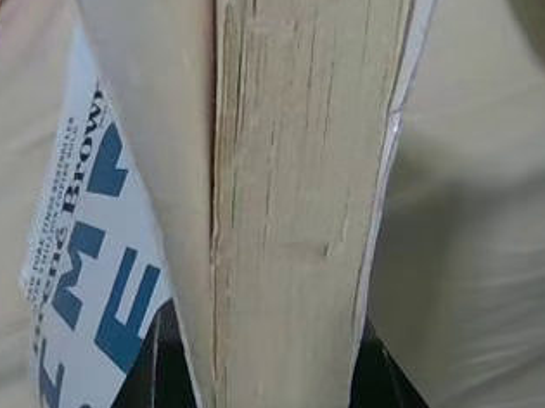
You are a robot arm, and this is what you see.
Point (232,165) is at a depth of seven centimetres.
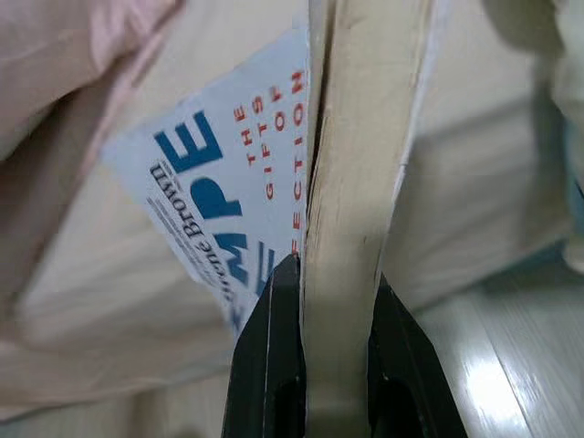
Point (75,84) is at a depth of twenty-four centimetres.
